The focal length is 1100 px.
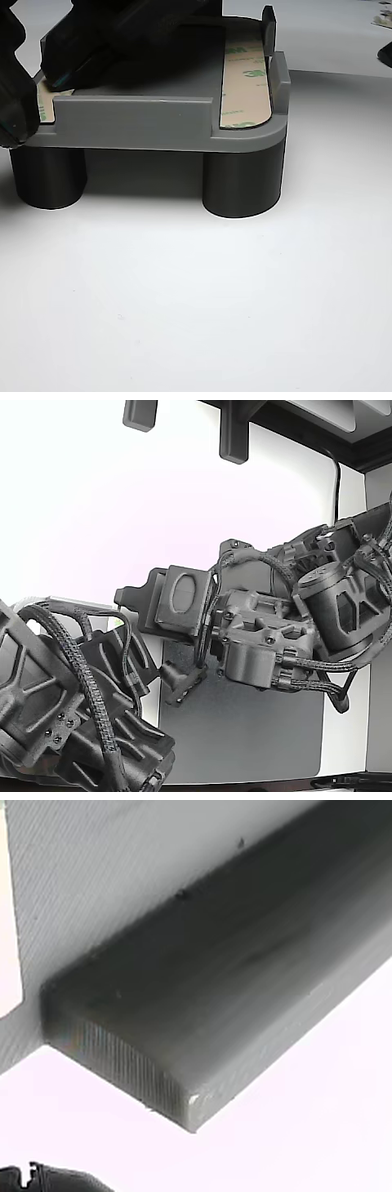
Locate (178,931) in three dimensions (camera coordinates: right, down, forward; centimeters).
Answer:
(-0.2, -0.7, 12.6)

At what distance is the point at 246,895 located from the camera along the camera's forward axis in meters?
0.132

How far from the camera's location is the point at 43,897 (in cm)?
11.1

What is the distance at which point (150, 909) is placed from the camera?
12.7 cm

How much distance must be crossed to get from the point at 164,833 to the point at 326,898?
0.023 meters

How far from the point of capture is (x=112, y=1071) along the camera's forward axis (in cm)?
11.5

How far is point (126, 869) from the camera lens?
120 mm

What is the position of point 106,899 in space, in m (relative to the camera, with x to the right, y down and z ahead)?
(-0.010, -0.011, 0.119)

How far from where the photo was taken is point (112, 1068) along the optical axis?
0.378 feet

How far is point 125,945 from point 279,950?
18mm

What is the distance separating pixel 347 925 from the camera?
0.429 ft

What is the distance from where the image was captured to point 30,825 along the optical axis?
4.11 inches

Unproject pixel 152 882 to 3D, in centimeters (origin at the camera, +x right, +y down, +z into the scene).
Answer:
(-0.5, -1.3, 12.5)

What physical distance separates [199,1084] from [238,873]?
0.118ft

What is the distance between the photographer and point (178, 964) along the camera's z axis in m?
0.121
